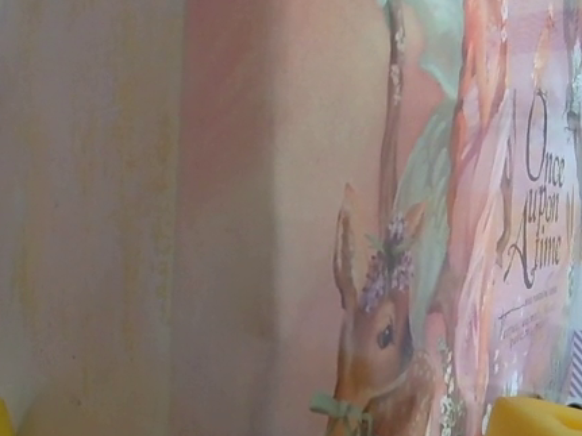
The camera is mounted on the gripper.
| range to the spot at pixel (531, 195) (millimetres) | 160 |
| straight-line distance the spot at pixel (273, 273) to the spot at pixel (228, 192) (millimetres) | 11 |
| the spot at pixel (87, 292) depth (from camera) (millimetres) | 77 |
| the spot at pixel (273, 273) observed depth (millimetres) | 63 |
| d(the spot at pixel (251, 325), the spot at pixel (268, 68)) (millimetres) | 30 |
